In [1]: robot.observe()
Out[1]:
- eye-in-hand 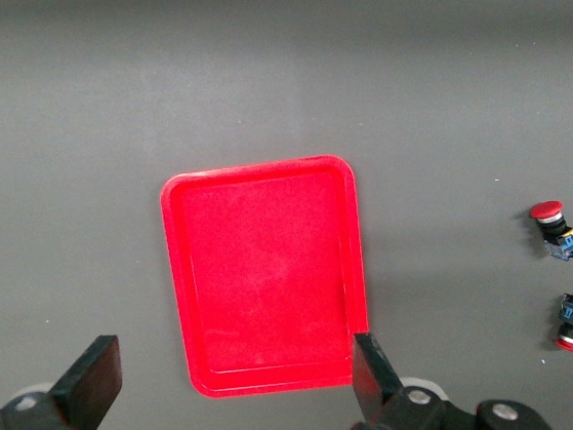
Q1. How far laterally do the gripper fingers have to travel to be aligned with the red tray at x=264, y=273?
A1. right 12 mm

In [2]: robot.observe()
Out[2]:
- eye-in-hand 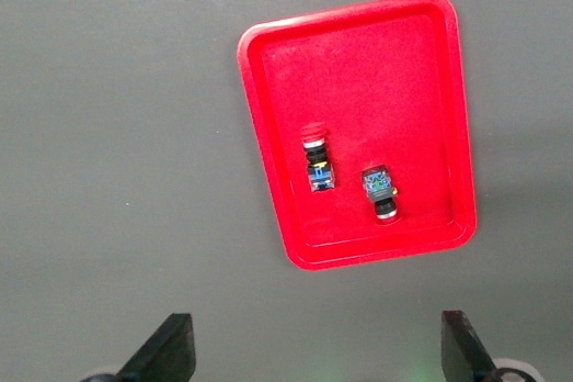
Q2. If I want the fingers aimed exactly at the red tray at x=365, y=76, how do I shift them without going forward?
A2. right 34 mm, up 160 mm

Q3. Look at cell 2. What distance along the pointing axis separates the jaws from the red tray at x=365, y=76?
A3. 397 mm

